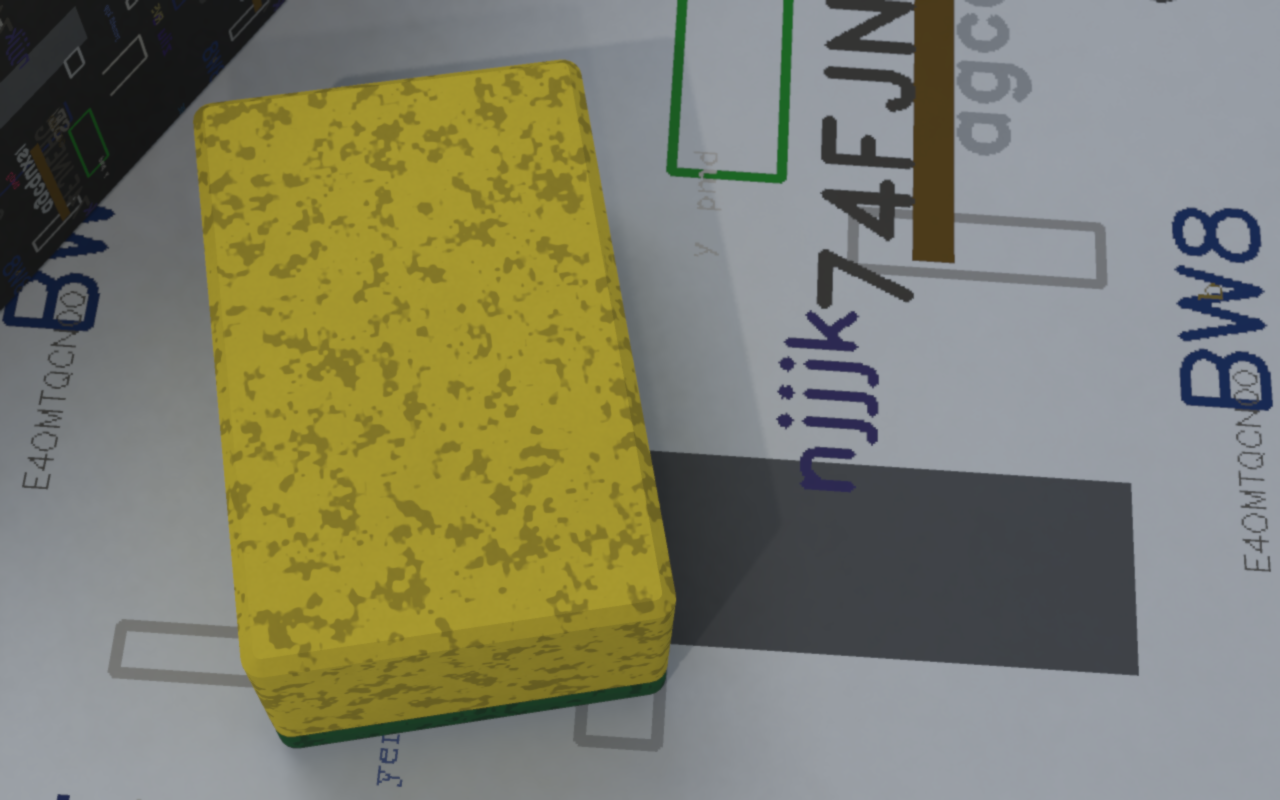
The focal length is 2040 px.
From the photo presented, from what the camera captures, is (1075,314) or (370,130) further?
(1075,314)

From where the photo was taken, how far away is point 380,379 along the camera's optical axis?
0.29m

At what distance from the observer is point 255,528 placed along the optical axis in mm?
285

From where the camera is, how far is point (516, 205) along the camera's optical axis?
307 mm

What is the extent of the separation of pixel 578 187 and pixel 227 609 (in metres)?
0.09

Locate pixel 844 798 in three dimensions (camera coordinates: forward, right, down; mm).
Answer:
(312, 31, 61)

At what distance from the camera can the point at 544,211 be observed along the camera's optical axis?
30.7 cm

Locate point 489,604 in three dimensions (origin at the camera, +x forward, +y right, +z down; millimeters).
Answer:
(281, -21, 28)

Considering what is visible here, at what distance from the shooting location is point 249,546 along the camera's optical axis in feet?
0.93

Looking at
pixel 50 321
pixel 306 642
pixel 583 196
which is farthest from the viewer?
pixel 50 321

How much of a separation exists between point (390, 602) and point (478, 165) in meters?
0.07

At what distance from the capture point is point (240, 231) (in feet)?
1.00

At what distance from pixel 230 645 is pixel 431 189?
3.09 inches

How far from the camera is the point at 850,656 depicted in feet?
1.06

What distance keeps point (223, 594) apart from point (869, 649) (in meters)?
0.10

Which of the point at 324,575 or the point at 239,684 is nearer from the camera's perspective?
the point at 324,575

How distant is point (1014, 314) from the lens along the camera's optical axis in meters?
0.35
